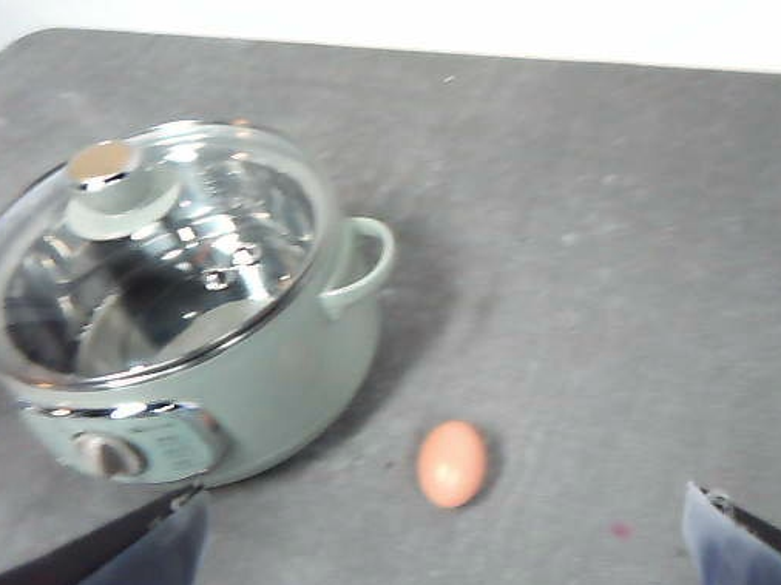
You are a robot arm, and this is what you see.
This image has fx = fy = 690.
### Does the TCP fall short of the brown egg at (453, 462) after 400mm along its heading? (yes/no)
No.

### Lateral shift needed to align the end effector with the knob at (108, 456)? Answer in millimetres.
200mm to the left.

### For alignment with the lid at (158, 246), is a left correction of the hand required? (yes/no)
Yes.

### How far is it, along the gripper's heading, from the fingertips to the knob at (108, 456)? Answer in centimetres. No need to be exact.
Approximately 24cm.

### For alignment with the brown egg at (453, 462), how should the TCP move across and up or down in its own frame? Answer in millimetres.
6mm to the left, 138mm down.

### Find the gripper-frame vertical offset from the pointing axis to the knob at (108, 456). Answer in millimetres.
118mm down.

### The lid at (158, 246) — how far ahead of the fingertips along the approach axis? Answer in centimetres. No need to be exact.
Approximately 38cm.

